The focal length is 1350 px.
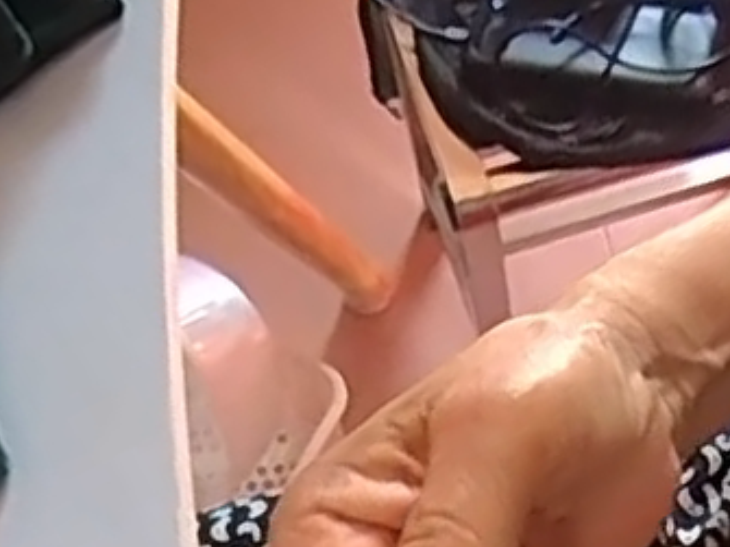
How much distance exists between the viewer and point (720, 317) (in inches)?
12.80

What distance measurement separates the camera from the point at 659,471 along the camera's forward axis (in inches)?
11.84

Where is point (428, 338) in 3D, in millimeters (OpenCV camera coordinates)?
(54, 54, 1114)

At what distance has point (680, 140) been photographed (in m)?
0.81

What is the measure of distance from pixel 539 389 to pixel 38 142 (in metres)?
0.20

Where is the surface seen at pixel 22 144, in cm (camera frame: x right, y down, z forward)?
(-9.4, -3.5, 40.2)

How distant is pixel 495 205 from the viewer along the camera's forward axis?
0.83 meters

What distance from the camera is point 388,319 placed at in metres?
1.11

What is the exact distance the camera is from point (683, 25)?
2.713 feet

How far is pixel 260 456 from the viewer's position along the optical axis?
1.04 meters

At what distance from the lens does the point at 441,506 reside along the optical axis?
25.0cm

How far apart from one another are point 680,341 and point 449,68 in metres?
0.56

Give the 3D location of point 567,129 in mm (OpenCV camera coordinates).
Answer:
(125, -88, 828)

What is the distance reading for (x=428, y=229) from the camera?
115.2cm
